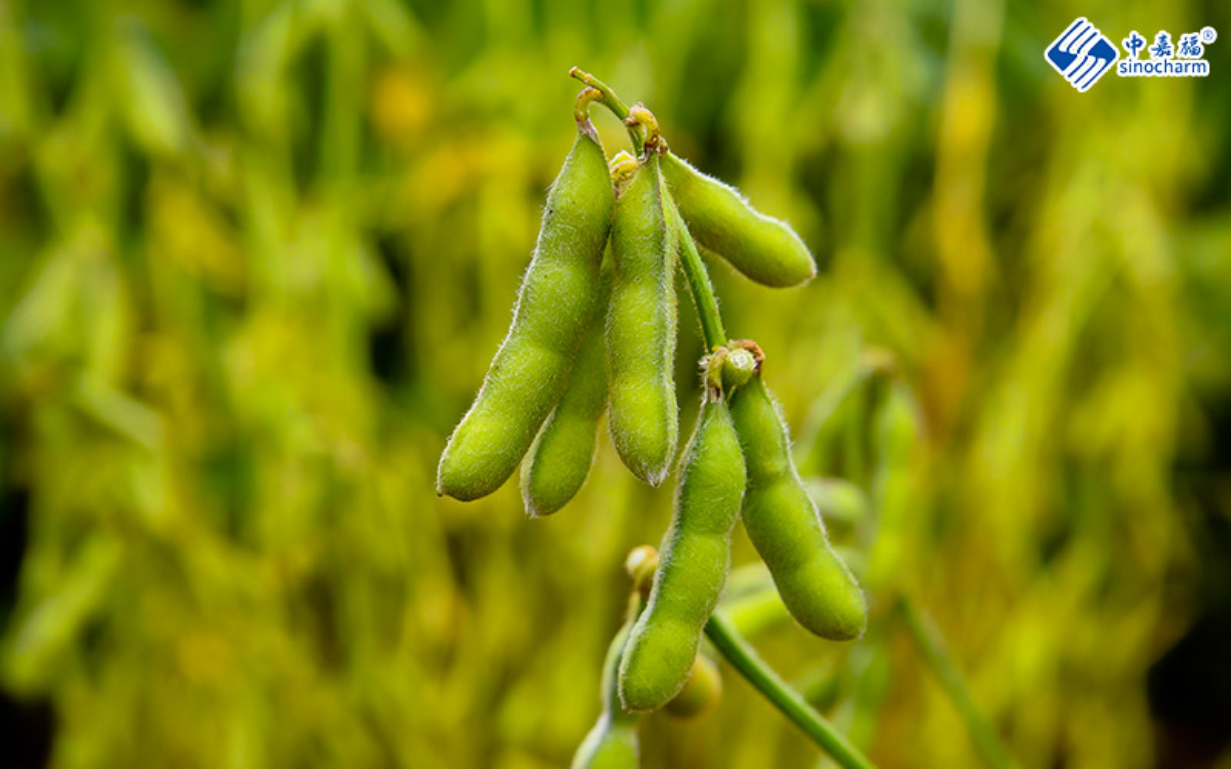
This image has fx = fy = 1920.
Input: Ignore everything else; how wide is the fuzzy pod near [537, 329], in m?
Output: 0.009 m
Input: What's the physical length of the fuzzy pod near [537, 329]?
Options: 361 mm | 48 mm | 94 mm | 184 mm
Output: 48 mm
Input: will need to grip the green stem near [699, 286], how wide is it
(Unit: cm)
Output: 0.3 cm
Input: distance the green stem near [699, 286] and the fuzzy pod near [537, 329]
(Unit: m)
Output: 0.022 m
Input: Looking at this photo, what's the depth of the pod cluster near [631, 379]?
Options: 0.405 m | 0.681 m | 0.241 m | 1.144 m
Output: 0.241 m
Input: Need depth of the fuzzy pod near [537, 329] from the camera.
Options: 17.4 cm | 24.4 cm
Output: 24.4 cm
